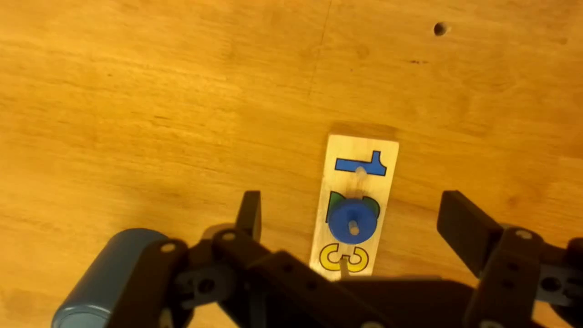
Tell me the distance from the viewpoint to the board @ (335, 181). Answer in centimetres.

26.5

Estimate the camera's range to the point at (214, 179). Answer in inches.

10.8

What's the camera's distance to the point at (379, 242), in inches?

11.2

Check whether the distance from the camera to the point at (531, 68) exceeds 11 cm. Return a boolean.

true

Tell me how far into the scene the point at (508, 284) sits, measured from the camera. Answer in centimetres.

8.5

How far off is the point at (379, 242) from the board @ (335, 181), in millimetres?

70

